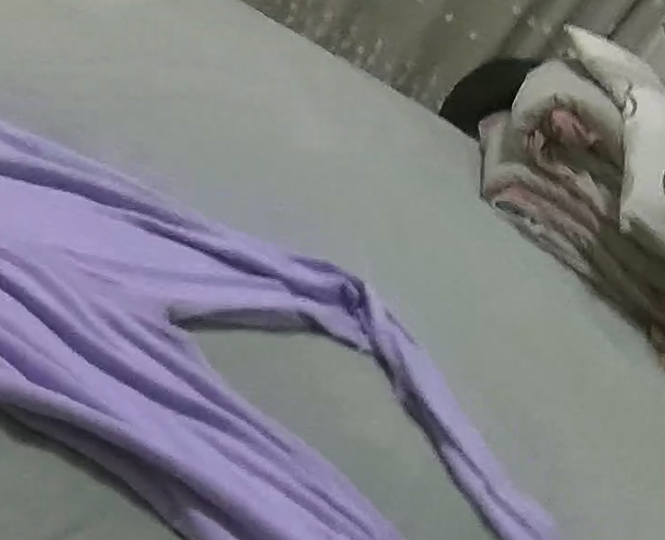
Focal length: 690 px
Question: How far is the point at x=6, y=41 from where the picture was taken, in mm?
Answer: 585 millimetres

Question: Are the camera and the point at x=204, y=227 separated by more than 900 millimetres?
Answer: no

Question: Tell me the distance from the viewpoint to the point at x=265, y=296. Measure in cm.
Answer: 41.8 centimetres

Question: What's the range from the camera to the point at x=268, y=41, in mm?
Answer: 1231 millimetres

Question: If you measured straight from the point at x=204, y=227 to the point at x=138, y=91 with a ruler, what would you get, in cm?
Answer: 25.4 centimetres

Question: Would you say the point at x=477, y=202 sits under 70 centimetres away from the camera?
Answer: no

